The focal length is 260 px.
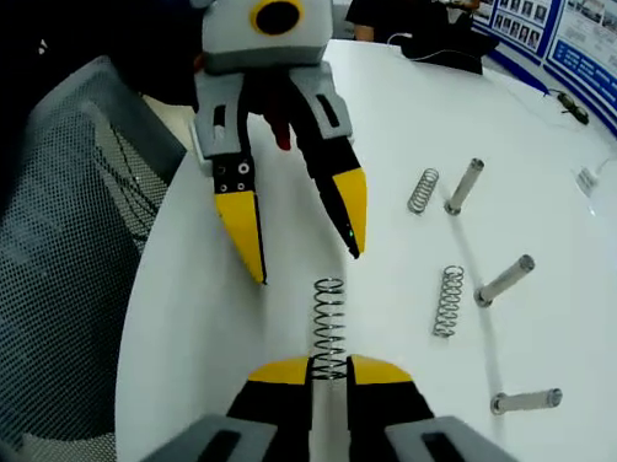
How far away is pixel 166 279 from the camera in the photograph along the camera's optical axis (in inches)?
6.94

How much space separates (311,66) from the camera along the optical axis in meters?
0.146

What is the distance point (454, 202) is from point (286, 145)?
5.91 inches

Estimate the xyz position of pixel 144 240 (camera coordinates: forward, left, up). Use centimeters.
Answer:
(22.0, 16.4, -0.8)

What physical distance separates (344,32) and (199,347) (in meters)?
1.261

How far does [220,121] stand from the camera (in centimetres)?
13.1

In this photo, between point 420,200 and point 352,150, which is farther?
point 420,200

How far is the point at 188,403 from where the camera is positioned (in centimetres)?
12.5

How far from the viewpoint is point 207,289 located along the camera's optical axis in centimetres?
17.2

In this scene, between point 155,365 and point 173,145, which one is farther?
point 173,145

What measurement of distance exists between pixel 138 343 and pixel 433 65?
69.1 centimetres

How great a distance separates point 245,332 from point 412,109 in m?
0.339

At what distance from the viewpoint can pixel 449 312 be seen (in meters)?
0.157

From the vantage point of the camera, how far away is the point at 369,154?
0.252m

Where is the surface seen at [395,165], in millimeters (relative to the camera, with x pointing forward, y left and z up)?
(243, -86, 66)

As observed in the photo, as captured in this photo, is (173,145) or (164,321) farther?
(173,145)

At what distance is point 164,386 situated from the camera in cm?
13.0

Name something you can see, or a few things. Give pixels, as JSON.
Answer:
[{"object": "mesh chair", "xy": [69, 237]}]
